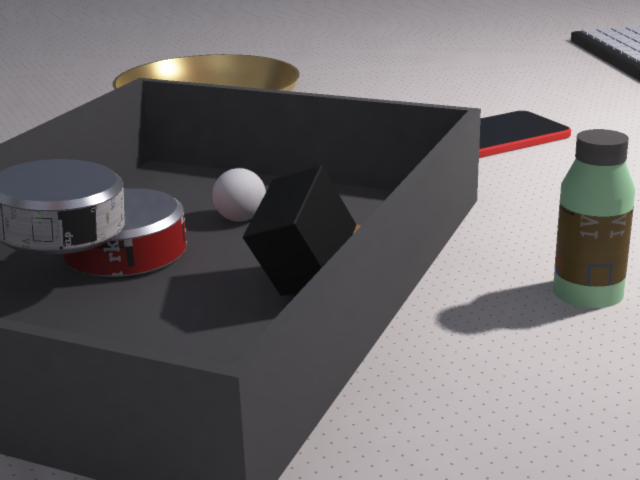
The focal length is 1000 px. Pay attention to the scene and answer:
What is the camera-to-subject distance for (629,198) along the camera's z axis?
1.945 ft

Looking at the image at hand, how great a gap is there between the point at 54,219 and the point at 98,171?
0.062 metres

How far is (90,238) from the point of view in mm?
616

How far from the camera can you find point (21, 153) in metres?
0.717

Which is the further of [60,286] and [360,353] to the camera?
[60,286]

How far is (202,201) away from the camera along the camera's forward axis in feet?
2.584

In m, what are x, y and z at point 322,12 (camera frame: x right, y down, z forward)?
(0.004, -0.331, 1.451)

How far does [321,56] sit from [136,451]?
82.6cm

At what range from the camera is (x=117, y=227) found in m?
0.635

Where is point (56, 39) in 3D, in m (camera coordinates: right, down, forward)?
(-0.354, -0.269, 1.339)

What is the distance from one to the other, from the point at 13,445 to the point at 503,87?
2.376 feet

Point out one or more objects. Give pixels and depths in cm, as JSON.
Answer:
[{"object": "box", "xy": [298, 228], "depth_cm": 59.2}]

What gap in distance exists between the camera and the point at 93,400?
456 mm

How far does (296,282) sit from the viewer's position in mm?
620

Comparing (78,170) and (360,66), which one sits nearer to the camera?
(78,170)

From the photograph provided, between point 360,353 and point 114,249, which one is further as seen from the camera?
point 114,249

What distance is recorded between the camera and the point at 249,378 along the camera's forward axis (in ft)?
1.398

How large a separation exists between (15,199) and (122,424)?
206 mm
